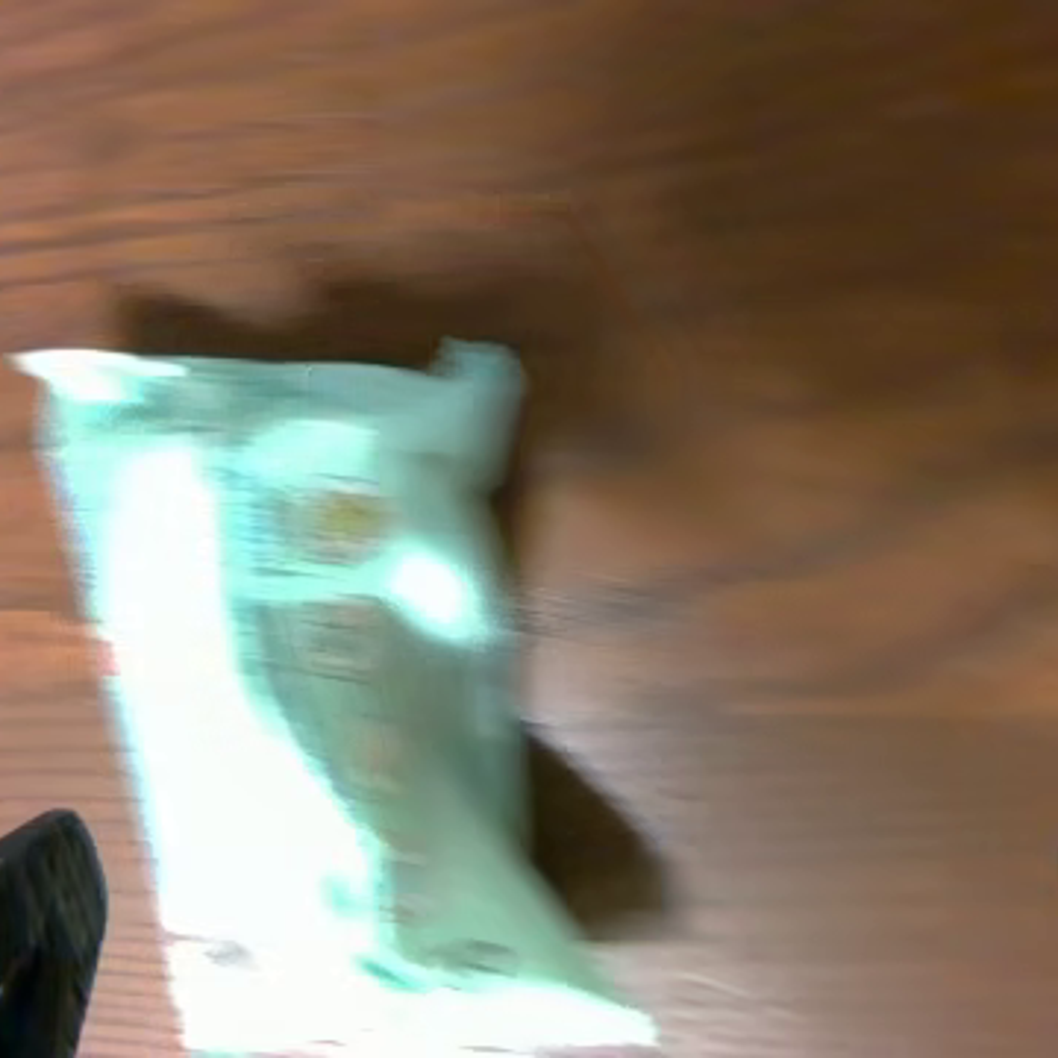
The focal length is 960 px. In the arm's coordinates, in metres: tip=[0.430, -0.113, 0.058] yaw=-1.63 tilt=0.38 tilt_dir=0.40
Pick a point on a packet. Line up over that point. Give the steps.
Packet: at (268, 483)
Spot straight below the gripper: (629, 694)
Offset right in the picture ≈ -0.056 m
Offset up in the picture ≈ 0.036 m
Picture right, in the arm's axes = (cos(yaw), sin(yaw)) = (cos(-1.63), sin(-1.63)) = (-0.059, -0.998)
Picture up, in the arm's axes = (-sin(yaw), cos(yaw)) = (0.998, -0.059)
Move = offset right × picture right + offset up × picture up = -0.056 × (-0.059, -0.998) + 0.036 × (0.998, -0.059) = (0.039, 0.054) m
Goal = tip + move = (0.430, -0.113) + (0.039, 0.054) = (0.469, -0.059) m
Distance to move = √(0.039² + 0.054²) = 0.067 m
Already lined up (within 0.02 m)? 0.067 ≥ 0.02, so no
